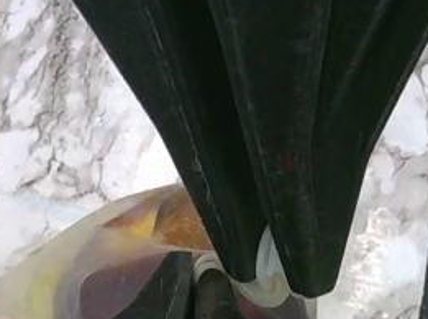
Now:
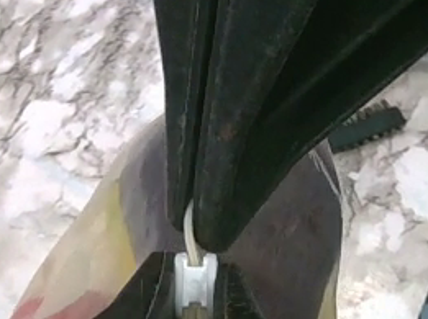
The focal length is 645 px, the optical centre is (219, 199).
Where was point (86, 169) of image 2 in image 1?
[64, 191]
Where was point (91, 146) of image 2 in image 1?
[63, 166]
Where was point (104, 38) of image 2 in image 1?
[48, 52]
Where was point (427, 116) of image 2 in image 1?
hidden
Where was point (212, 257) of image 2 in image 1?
moved
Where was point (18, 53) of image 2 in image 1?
out of view
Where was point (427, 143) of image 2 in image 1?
hidden
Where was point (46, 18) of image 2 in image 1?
out of view
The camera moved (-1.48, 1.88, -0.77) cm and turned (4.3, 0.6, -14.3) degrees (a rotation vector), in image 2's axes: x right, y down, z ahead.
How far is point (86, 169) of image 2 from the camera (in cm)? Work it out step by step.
Same point in image 1: (64, 191)
Lens distortion: small
Corrected for the turn = (64, 191) rotated by (-4.3, -0.6, 14.3) degrees = (58, 200)
Parallax in y = 200 - 169 = 31 px
Pixels from centre = 200 - 199 = 1 px
Depth = (focal length × move down - pixels from centre × move ahead) / parallax = (645 × 1.88 - 1 × (-0.77)) / 31 = (1212.6 - (-0.77)) / 31 = 1213.37 / 31 = 39.1 cm
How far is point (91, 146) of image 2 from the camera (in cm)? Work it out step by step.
Same point in image 1: (63, 166)
Lens distortion: small
Corrected for the turn = (63, 166) rotated by (-4.3, -0.6, 14.3) degrees = (63, 176)
Parallax in y = 176 - 146 = 30 px
Pixels from centre = 176 - 199 = -23 px
Depth = (focal length × move down - pixels from centre × move ahead) / parallax = (645 × 1.88 - (-23) × (-0.77)) / 30 = (1212.6 - 17.71) / 30 = 1194.89 / 30 = 39.8 cm
